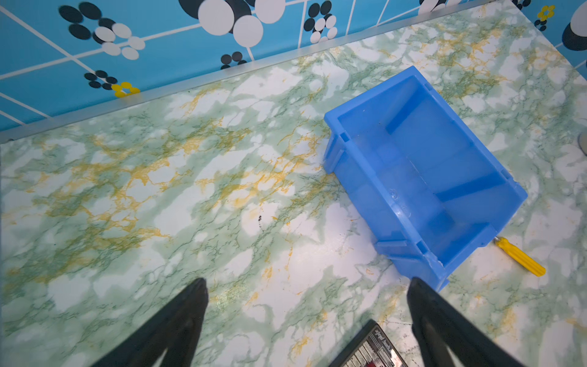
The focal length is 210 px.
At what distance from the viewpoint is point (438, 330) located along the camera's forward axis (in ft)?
0.237

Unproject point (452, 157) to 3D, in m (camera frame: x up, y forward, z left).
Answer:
(0.024, 0.290, -0.216)

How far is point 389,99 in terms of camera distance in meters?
0.306

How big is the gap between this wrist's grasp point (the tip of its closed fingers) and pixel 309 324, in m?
0.226

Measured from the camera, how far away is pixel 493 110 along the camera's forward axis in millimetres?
425

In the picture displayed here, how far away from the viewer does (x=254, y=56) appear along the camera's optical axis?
16.38 inches

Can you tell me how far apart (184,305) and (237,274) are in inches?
8.68

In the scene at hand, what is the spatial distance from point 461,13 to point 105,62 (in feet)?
2.508

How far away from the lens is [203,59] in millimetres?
374

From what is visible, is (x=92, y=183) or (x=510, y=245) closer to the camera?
(x=92, y=183)

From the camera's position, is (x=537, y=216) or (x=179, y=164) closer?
(x=179, y=164)

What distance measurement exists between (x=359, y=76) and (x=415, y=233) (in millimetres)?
316

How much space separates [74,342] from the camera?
243 mm

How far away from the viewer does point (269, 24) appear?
37.6 cm

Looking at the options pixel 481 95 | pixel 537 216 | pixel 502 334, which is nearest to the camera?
pixel 502 334

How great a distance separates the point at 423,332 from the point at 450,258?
24.1 centimetres

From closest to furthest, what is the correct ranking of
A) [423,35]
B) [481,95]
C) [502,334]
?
[502,334], [481,95], [423,35]

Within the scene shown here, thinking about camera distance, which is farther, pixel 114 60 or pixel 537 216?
pixel 537 216

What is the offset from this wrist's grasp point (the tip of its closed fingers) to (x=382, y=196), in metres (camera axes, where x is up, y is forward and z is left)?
(0.029, 0.126, -0.090)

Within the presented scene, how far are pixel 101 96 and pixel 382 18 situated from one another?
1.940 feet

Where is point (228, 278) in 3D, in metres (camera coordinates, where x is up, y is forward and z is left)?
(-0.132, 0.281, 0.097)

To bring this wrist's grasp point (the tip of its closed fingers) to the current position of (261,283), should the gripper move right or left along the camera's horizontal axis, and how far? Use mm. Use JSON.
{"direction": "left", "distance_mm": 52}

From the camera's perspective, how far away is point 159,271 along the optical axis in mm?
274

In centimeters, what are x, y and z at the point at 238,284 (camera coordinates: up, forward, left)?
(-14.0, 28.0, 8.3)

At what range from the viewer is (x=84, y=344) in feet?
0.799

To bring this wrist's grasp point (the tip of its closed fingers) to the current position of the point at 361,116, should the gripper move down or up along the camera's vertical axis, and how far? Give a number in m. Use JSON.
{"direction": "up", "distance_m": 0.129}

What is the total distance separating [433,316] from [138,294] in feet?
1.088
